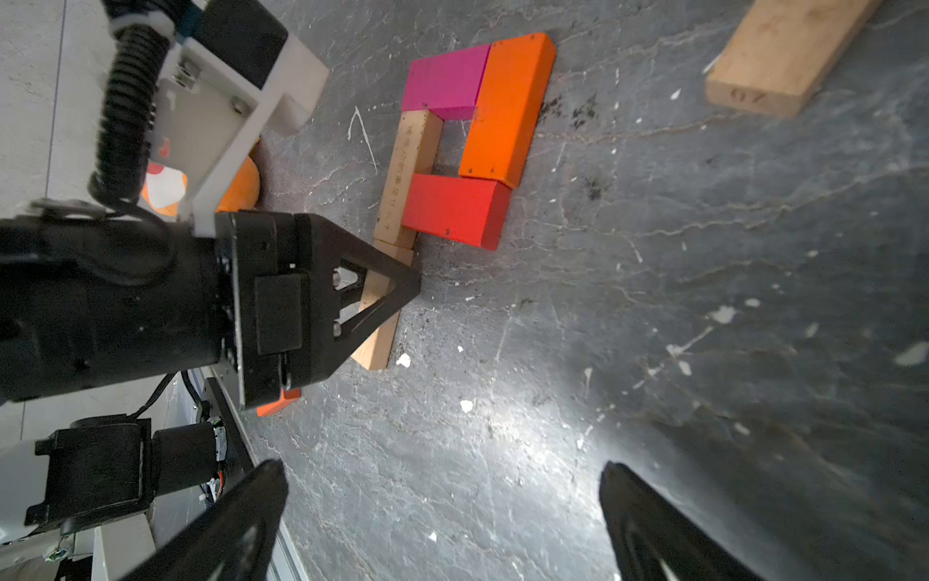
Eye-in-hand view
(1) What move in the gripper's own frame would carry the fingertips to the orange block at [520, 59]? Answer in inches. Round it. Return JSON. Positive means left and up and forward.
Solution: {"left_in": -1, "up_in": 4, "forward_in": 5}
(2) After going 7 inches forward, am I still short of the red block at [456, 208]? Return JSON.
Solution: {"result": false}
(3) To center the red block at [456, 208] on the gripper's axis, what sideways and vertical motion is required? Answer in inches. Round it. Return JSON. Count left and up as positive.
Solution: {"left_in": 0, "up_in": 2}
(4) In the picture from the camera on the wrist, what's the up/down difference between the light pink block at [443, 81] and the gripper's direction line? Answer in inches. Round it. Return JSON. Positive means up.
Solution: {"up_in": 4}
(5) Would the gripper still be short of the light pink block at [443, 81] after advancing 11 inches in the direction it points? Return JSON.
Solution: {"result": false}
